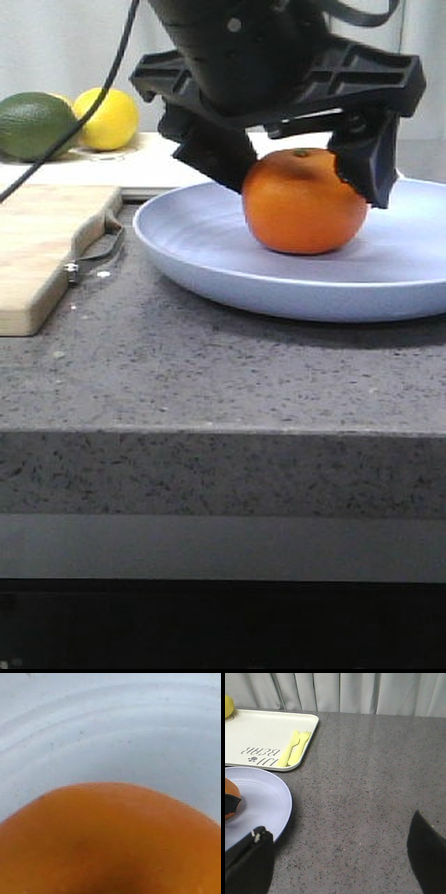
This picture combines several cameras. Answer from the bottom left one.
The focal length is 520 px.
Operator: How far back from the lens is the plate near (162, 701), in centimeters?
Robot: 17.9 cm
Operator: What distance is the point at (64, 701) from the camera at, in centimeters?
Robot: 17.5 cm
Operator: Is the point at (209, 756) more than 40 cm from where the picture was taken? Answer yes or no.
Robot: no
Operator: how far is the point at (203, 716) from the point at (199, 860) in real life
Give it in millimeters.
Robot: 80 mm
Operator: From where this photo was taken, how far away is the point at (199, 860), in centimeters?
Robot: 11.1 cm
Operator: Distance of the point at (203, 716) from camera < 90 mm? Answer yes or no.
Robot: no
